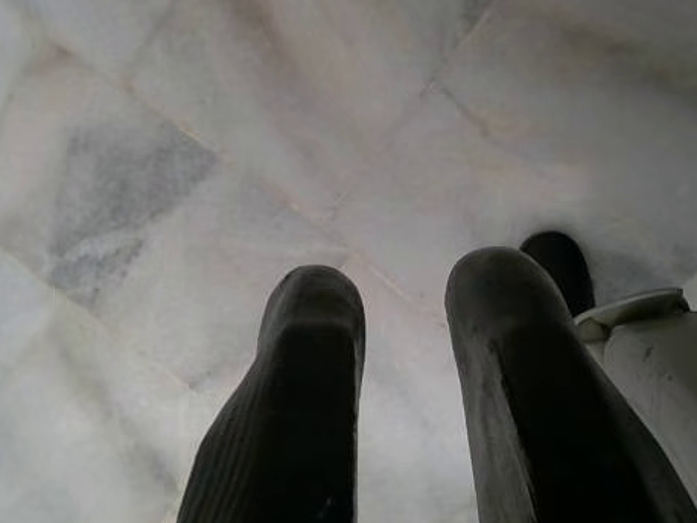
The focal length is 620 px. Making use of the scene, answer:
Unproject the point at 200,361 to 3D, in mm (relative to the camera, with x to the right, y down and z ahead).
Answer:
(-176, 118, 740)

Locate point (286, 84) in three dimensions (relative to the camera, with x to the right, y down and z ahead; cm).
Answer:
(-6.7, -19.3, 67.6)

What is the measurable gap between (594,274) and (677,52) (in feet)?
0.75

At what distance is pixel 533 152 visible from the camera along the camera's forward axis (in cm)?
62.6

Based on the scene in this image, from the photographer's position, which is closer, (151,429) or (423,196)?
(423,196)

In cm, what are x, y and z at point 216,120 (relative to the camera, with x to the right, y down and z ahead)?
(-14.7, -15.8, 69.8)

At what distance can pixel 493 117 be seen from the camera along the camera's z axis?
63.1 cm

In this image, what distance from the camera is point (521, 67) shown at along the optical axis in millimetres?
620

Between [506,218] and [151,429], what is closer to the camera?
[506,218]

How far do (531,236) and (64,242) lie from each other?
1.803 feet

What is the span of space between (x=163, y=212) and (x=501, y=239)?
0.38m

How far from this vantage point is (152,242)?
28.89 inches

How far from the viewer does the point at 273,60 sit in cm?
67.7

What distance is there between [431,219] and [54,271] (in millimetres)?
468

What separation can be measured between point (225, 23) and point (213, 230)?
22.9 cm

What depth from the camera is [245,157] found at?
694 millimetres

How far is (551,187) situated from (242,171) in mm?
333

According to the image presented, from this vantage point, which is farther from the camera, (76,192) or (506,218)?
(76,192)

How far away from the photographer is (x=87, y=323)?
0.77 meters

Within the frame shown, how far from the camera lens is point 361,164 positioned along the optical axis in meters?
0.67

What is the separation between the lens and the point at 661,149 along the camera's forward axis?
59.8 centimetres
